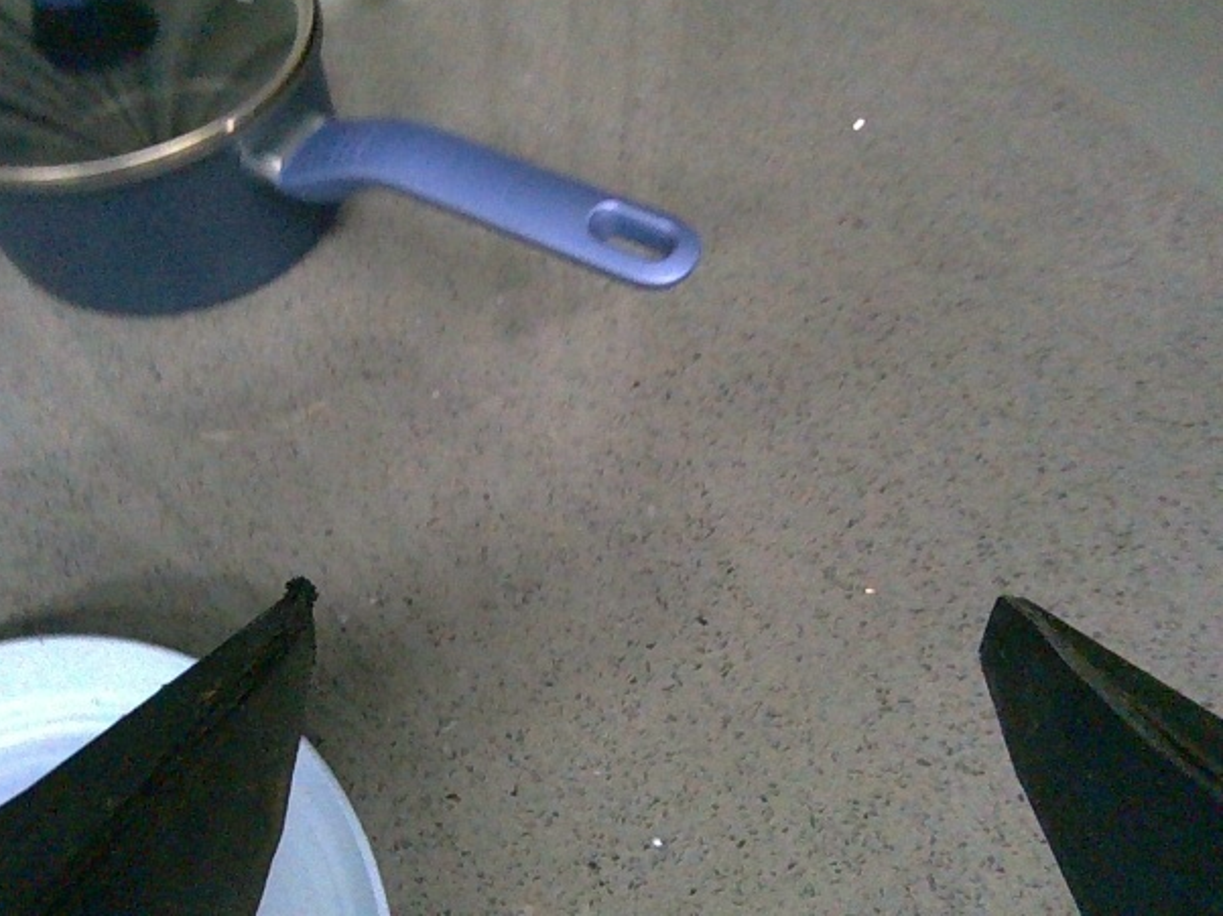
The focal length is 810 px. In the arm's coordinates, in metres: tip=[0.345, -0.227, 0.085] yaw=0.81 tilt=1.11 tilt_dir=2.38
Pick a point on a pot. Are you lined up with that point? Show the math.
Pot: at (159, 179)
Where the gripper would land if lowered straight down: (591, 830)
Error right in the picture ≈ -0.151 m
Error up in the picture ≈ 0.189 m
Picture right, in the arm's axes = (cos(yaw), sin(yaw)) = (cos(0.81), sin(0.81)) = (0.689, 0.724)
Picture up, in the arm's axes = (-sin(yaw), cos(yaw)) = (-0.724, 0.689)
Move = error right × picture right + error up × picture up = -0.151 × (0.689, 0.724) + 0.189 × (-0.724, 0.689) = (-0.241, 0.021) m
Target = tip + move = (0.345, -0.227) + (-0.241, 0.021) = (0.104, -0.206) m
Distance to move = √((-0.241)² + 0.021²) = 0.242 m
Lined up (within 0.02 m)? 0.242 ≥ 0.02, so no
